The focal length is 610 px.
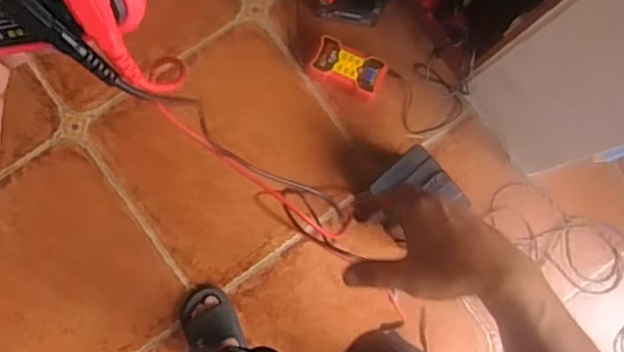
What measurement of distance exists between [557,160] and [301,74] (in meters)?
0.604

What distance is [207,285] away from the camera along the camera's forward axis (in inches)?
51.96

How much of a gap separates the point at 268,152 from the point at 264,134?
0.043 m

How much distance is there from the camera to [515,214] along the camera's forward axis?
1399 mm

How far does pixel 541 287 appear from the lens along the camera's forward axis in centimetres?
42.1

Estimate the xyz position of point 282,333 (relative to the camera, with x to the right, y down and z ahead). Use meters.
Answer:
(-0.065, 0.345, 1.335)

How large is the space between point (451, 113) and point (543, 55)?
0.229 m

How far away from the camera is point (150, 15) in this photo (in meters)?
1.386

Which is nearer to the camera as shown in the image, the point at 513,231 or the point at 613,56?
the point at 613,56

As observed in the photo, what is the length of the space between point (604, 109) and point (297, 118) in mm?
648

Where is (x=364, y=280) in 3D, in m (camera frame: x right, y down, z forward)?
(0.040, 0.079, 0.465)

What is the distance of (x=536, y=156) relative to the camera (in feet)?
4.527

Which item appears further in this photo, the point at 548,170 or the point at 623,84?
the point at 548,170

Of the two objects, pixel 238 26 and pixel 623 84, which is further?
pixel 238 26

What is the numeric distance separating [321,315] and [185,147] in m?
0.476

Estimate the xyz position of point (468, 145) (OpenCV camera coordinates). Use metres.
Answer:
(0.361, -0.070, 1.402)

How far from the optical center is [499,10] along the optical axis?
127.7 cm

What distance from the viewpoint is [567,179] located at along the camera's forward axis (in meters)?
1.387

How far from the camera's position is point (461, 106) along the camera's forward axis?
1392 mm

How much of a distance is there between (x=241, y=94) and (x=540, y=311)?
102.4 centimetres

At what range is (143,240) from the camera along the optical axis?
1319 millimetres
